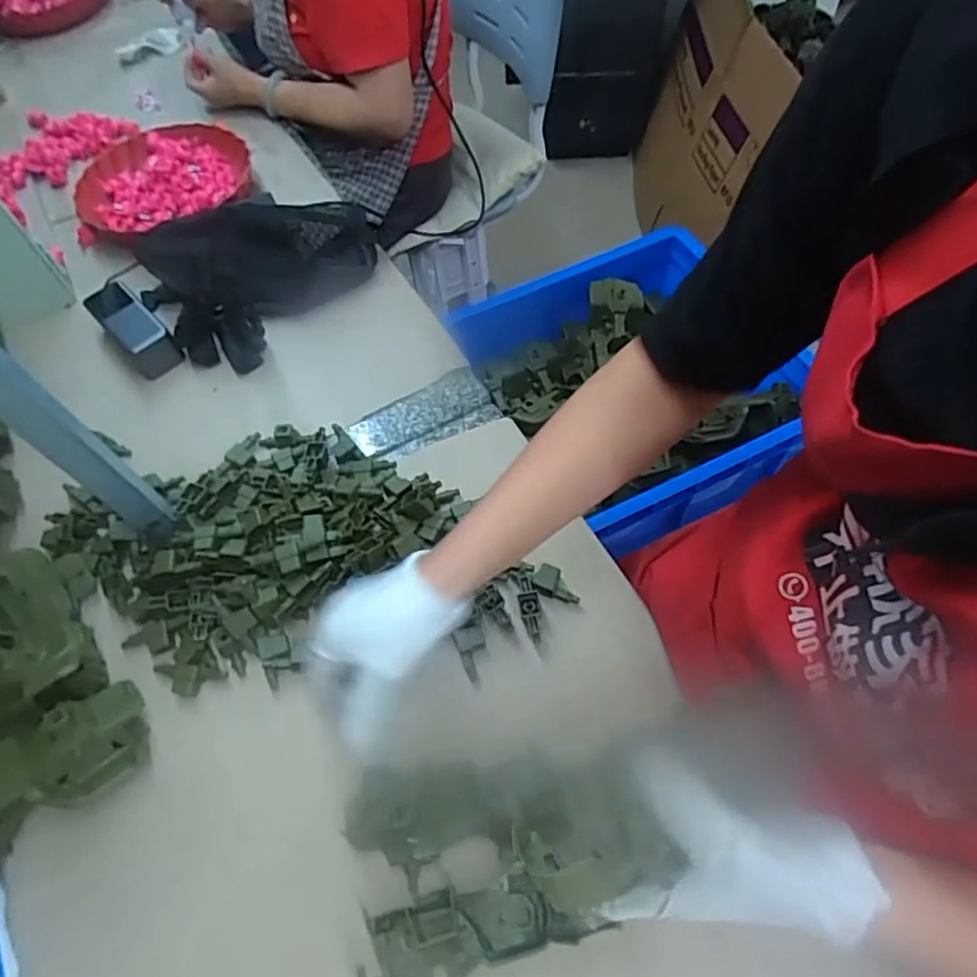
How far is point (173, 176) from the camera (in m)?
0.933
